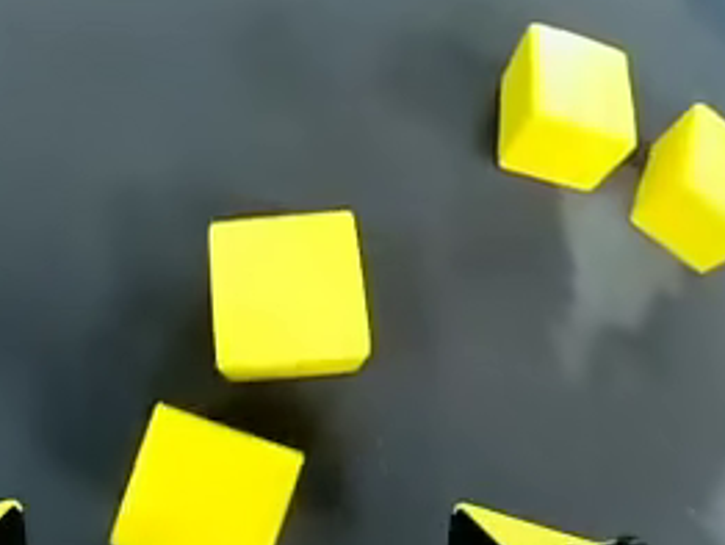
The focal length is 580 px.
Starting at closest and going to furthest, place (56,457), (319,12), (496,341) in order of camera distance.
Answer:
1. (56,457)
2. (496,341)
3. (319,12)

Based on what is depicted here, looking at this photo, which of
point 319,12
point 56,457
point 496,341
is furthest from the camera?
point 319,12

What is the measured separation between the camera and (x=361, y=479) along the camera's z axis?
132 mm

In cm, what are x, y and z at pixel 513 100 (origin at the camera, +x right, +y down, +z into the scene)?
(4.3, -4.7, 15.3)

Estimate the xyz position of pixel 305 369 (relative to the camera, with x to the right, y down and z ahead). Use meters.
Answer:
(-0.012, 0.020, 0.120)

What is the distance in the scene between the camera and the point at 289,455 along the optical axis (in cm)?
10.6

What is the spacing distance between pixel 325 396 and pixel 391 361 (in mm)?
18

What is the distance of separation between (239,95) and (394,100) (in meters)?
0.044

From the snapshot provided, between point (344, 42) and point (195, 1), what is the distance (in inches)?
1.96

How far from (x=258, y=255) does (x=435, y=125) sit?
0.243ft

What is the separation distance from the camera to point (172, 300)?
0.139m

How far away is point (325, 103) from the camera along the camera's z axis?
159 mm

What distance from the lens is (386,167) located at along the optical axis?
15.6 cm

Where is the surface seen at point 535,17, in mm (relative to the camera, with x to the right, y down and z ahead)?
(62, -85, 180)

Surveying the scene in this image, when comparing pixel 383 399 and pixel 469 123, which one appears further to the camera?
pixel 469 123

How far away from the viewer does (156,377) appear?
133 millimetres

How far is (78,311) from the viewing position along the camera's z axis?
135mm

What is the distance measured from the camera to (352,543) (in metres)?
0.127

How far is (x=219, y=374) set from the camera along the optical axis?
5.31 inches

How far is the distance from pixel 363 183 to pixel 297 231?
42mm

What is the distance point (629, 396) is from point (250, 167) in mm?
120

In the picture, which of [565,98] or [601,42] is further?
[601,42]

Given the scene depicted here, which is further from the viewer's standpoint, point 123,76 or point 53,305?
point 123,76
